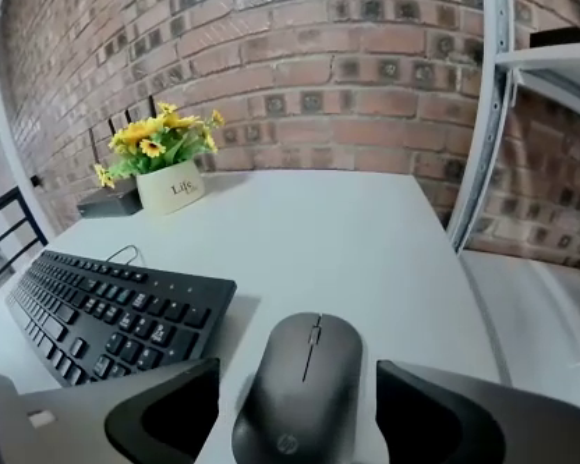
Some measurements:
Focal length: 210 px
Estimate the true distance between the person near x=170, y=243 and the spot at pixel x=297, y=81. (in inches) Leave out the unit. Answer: not visible
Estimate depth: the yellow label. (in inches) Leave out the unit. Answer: no yellow label visible
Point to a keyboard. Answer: x=113, y=307
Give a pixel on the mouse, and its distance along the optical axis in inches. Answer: x=299, y=389, 3.6 inches
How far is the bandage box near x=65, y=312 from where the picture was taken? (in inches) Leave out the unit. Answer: not in frame
